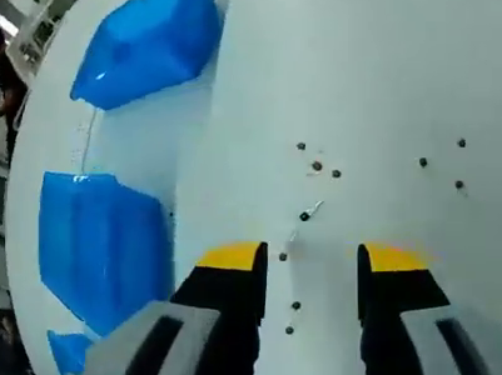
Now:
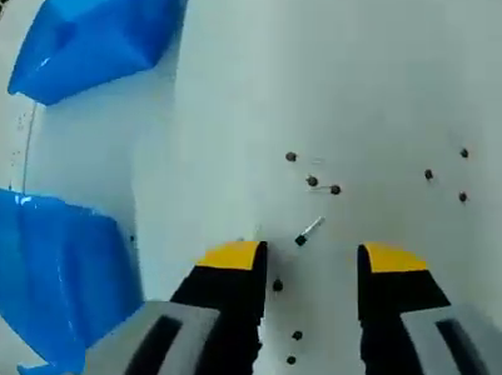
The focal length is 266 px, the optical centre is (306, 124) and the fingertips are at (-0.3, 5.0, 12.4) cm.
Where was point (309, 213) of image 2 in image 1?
[313, 195]
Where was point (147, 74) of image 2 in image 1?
[191, 83]
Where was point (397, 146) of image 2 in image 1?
[395, 138]
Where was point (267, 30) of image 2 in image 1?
[289, 44]
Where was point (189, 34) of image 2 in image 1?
[225, 51]
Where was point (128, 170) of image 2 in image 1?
[173, 162]
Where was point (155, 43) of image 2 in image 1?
[198, 57]
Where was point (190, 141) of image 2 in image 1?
[223, 138]
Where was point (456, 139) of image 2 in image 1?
[454, 131]
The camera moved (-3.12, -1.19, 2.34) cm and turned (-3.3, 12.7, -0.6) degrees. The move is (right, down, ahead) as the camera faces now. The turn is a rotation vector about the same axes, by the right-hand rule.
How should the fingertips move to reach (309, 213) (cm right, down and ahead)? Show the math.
Match in image 1: (313, 195)
Lens distortion: small
Corrected for the turn = (313, 195) rotated by (3.3, -12.7, 0.6) degrees = (253, 180)
Shift in x = 253 − 309 = -56 px
Pixels from centre = 253 − 306 = -53 px
Depth = (focal length × move right − pixels from centre × move ahead) / shift = (266 × (-3.12) − (-53) × 2.34) / (-56) = (-829.92 − (-124.02)) / (-56) = -705.9 / (-56) = 12.6 cm
Right of the camera ≈ 0.2 cm
Down from the camera ≈ 4.4 cm
From the fingertips = (right, down, depth) − fingertips = (0.2, 4.4, 12.6) − (-0.3, 5.0, 12.4) = (0.5, -0.6, 0.2) cm
Between the fingers? yes
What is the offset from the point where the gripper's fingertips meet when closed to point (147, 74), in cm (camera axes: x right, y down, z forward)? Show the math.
Match in image 1: (191, 83)
Lens distortion: too large to triangulate
Depth by eye ≈ 16.5 cm
Right of the camera ≈ -11.6 cm
Down from the camera ≈ -3.7 cm
From the fingertips = (right, down, depth) − fingertips = (-11.6, -3.7, 16.5) − (-0.3, 5.0, 12.4) = (-11.3, -8.7, 4.1) cm
Between the fingers? no
